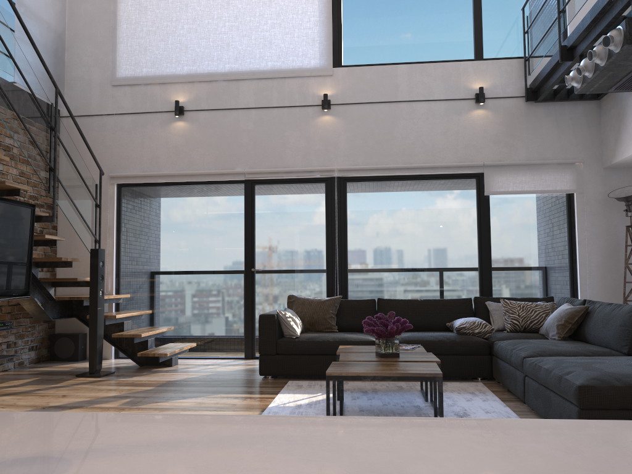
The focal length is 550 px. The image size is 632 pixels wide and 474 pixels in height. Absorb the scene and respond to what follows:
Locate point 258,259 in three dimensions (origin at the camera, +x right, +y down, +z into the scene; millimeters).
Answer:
(-662, 162, 6275)

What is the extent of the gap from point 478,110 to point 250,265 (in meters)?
3.08

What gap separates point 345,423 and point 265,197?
5.78 m

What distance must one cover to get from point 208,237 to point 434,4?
372cm

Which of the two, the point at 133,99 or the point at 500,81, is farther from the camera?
the point at 133,99

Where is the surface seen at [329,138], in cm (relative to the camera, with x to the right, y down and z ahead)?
(15, -121, 620)

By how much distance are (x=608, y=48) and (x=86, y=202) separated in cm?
465

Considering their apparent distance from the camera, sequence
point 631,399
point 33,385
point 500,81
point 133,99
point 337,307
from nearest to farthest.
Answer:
point 631,399
point 33,385
point 337,307
point 500,81
point 133,99

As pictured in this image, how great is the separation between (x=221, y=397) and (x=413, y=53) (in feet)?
14.2

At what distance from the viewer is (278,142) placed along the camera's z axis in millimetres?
6255

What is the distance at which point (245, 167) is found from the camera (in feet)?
20.6

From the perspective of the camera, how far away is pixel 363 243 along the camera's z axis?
6.17 m

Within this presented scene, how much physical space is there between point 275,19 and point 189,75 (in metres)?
1.19

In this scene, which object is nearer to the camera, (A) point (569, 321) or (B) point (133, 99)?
(A) point (569, 321)

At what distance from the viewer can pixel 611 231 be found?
5825 millimetres

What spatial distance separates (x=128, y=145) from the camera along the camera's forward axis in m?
6.44

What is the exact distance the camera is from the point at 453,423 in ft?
2.02

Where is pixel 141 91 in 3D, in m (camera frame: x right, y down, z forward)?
(-2.06, -1.82, 6.46)

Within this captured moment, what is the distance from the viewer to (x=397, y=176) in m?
6.15

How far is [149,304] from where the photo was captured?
635 cm

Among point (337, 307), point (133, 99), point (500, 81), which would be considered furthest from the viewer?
point (133, 99)

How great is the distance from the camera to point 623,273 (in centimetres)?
579

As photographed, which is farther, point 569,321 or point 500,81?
point 500,81
